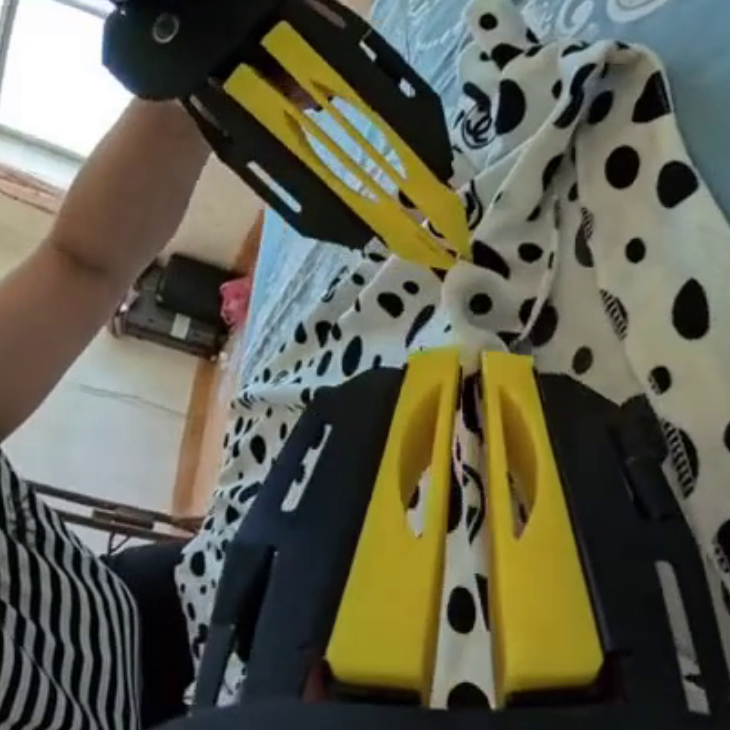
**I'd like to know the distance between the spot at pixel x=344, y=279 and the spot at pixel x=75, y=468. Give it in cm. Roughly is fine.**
about 401 centimetres

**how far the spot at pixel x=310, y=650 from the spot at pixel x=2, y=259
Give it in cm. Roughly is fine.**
about 462 centimetres

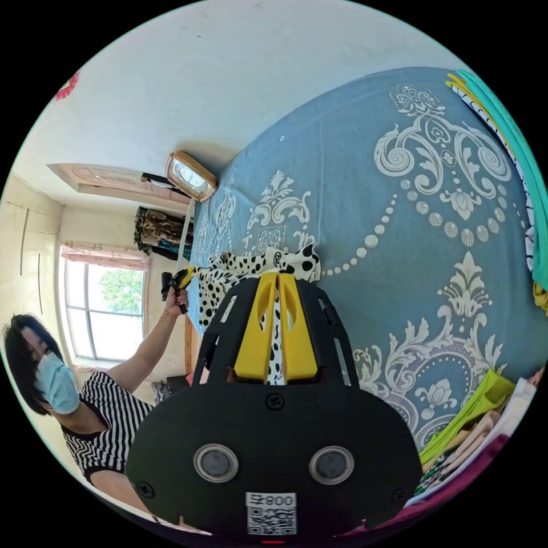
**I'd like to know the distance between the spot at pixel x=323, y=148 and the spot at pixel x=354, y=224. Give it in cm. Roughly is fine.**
about 21 centimetres

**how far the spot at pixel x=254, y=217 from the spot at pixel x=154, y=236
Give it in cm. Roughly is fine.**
about 226 centimetres

